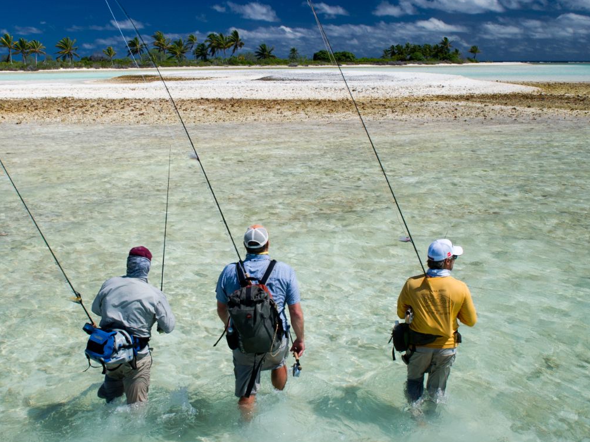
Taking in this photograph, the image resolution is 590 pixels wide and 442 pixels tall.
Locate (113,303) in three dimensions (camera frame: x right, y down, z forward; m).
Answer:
(-1.42, 0.64, 4.72)

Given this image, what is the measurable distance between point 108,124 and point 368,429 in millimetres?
20810

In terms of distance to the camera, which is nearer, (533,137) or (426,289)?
(426,289)

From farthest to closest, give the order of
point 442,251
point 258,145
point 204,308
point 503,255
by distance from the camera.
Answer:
1. point 258,145
2. point 503,255
3. point 204,308
4. point 442,251

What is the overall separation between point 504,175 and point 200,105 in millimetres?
18792

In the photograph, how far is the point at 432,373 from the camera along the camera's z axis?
5.23 metres

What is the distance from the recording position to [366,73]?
190 feet

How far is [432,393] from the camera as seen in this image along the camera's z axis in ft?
17.7

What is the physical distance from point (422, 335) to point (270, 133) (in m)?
17.3

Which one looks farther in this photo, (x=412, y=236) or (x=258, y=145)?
(x=258, y=145)

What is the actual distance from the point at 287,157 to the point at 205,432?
12.4 metres

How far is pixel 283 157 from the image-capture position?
17.1 meters

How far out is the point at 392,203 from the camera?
488 inches

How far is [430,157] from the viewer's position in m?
17.1

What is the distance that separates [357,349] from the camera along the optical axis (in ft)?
22.0

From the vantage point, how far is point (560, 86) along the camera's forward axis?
5020 cm

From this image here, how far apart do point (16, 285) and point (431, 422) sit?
18.8 feet

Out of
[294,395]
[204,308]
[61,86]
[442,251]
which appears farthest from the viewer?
[61,86]

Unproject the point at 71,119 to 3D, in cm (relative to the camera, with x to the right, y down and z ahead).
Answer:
(-930, -423, 2502)

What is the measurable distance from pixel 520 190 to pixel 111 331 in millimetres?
10832

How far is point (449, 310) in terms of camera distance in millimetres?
4846

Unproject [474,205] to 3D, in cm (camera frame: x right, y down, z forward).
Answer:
(349, -29, 1212)

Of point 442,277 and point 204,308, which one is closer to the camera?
point 442,277
